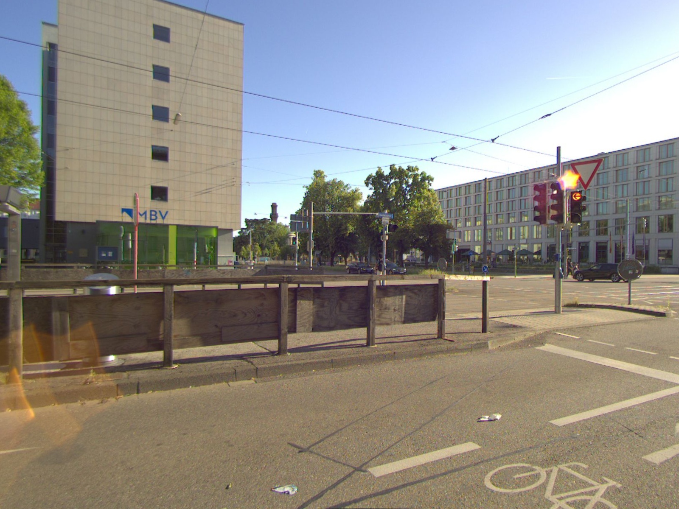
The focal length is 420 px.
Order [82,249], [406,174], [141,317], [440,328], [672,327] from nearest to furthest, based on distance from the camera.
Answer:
[141,317] → [440,328] → [672,327] → [82,249] → [406,174]

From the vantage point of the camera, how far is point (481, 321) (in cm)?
798

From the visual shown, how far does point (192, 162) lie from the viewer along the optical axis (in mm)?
38119

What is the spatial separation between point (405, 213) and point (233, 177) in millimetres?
30067

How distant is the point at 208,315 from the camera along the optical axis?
5435 mm

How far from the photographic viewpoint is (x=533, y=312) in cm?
1046

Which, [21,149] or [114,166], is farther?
[114,166]

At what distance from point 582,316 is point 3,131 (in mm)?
33245

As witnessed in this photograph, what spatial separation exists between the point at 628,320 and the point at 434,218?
4873cm

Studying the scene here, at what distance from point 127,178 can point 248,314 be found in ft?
115

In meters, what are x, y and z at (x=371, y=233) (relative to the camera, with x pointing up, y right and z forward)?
(3.36, 5.53, 71.11)

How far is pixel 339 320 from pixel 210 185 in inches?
1385

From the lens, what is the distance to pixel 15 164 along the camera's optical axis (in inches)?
1105

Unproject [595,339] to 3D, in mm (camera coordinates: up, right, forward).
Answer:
(-1512, 4714, 7356)

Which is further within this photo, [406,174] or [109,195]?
[406,174]

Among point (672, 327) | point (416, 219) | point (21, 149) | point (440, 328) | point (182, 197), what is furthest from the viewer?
point (416, 219)

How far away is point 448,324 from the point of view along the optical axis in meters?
8.58

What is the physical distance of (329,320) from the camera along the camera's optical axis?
243 inches

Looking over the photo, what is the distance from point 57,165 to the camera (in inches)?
1334

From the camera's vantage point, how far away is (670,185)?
6981 cm

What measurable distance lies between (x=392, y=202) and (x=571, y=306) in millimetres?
57356

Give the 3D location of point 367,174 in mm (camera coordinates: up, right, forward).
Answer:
(12321, 4648, 66726)

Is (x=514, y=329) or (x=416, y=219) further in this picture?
(x=416, y=219)
